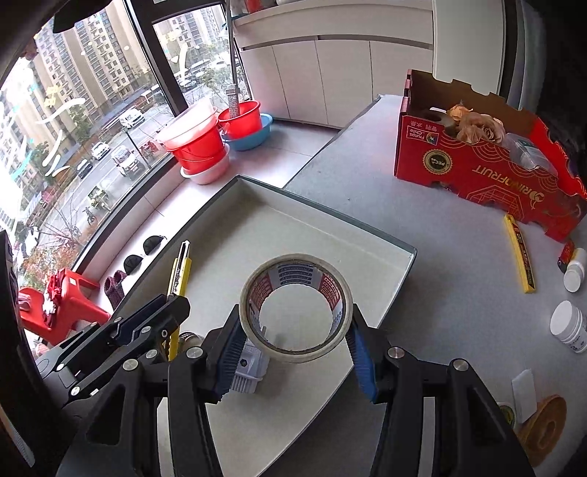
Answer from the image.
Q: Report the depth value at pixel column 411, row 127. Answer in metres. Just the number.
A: 0.179
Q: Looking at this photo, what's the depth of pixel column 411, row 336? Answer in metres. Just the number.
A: 0.154
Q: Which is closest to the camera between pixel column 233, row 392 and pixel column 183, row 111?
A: pixel column 233, row 392
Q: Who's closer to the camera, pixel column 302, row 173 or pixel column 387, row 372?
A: pixel column 387, row 372
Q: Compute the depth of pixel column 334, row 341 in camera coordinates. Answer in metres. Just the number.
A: 0.088
